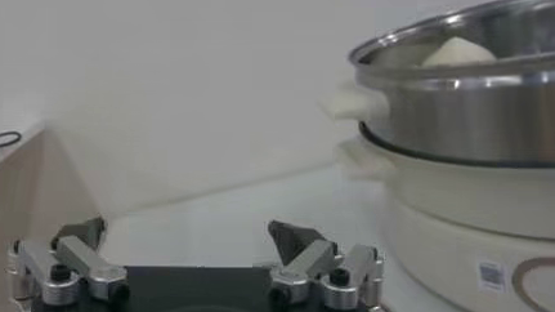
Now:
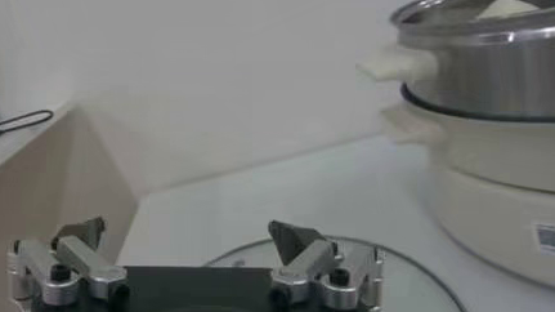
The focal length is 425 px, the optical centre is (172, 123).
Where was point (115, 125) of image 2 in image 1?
[86, 147]
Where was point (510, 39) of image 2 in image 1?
[455, 86]
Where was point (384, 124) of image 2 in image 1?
[342, 157]
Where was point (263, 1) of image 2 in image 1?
[234, 30]
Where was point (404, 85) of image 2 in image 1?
[362, 122]
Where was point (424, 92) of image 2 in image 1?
[378, 129]
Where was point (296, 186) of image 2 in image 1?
[263, 212]
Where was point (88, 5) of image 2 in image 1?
[61, 27]
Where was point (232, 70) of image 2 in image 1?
[203, 95]
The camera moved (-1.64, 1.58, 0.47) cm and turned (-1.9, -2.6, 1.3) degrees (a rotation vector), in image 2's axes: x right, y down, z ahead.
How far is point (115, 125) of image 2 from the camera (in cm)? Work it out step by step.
Same point in image 1: (86, 147)
Lens distortion: small
Without the rotation = (86, 147) rotated by (1.9, 2.6, -1.3) degrees = (106, 134)
Disparity in x = 106 - 115 = -9 px, too small to triangulate
Depth by eye ≈ 74.2 cm
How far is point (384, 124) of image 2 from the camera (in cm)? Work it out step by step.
Same point in image 1: (342, 157)
Lens distortion: small
Without the rotation = (342, 157) rotated by (1.9, 2.6, -1.3) degrees = (365, 139)
Disparity in x = 365 - 384 = -19 px
Pixels from centre = 365 - 172 = 193 px
Depth = (focal length · move right - pixels from centre · move ahead) / disparity = (425 · (-1.64) - 193 · 0.47) / (-19) = (-697 - 90.71) / (-19) = -787.71 / (-19) = 41.5 cm
